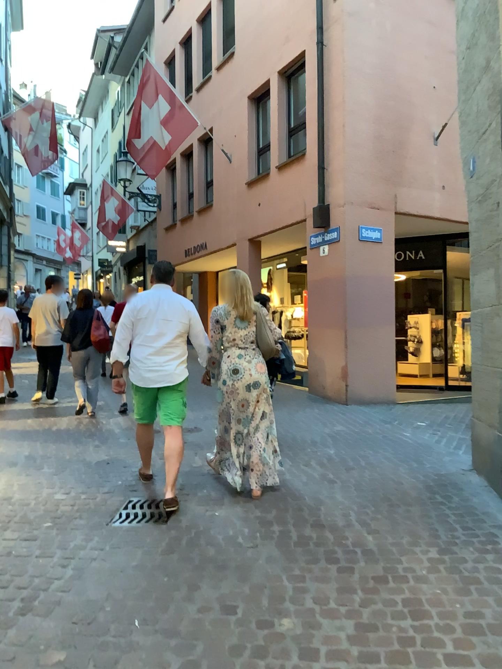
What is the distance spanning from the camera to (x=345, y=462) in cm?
477

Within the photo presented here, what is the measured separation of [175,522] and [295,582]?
1080 mm

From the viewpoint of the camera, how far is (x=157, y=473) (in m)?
4.02

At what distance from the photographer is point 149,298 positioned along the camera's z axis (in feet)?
13.3

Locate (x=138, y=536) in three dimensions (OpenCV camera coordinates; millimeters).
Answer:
(-672, 1259, 3367)

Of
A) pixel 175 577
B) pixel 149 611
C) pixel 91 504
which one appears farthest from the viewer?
pixel 91 504

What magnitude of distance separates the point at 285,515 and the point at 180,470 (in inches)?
51.6

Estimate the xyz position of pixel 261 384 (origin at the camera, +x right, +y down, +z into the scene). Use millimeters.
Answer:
(85, 420, 4117)

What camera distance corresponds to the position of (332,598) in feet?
8.48

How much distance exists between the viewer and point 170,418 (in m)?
3.99

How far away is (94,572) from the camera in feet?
9.55

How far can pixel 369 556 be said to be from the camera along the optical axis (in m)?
3.00

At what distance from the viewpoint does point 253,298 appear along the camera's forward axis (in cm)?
424

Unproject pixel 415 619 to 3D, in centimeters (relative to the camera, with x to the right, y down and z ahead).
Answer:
(71, 125, 239)

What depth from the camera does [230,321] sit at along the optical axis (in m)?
4.17

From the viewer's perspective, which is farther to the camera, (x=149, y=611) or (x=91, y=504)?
(x=91, y=504)

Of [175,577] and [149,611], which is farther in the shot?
[175,577]

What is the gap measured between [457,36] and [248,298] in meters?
2.57

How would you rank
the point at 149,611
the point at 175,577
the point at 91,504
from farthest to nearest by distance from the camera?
the point at 91,504 → the point at 175,577 → the point at 149,611

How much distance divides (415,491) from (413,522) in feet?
2.00

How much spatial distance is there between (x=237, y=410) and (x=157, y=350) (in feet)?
2.45

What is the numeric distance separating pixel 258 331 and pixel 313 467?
1.32 m
